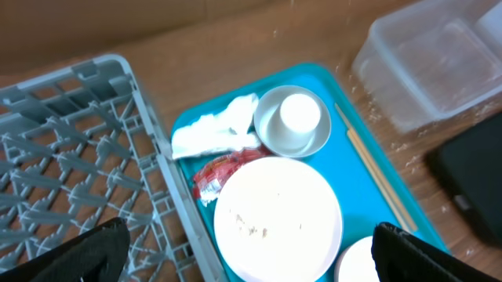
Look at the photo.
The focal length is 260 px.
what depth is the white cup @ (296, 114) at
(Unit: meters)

I'd estimate 0.351 meters.

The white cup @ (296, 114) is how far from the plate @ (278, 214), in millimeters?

Around 151 millimeters, point to point.

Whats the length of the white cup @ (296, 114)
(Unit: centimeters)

8.5 centimeters end to end.

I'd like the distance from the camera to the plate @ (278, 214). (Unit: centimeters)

It's 38.2 centimeters away.

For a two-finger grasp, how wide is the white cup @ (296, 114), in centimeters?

6.0 centimeters, roughly.

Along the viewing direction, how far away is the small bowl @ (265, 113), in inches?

About 15.8 inches.

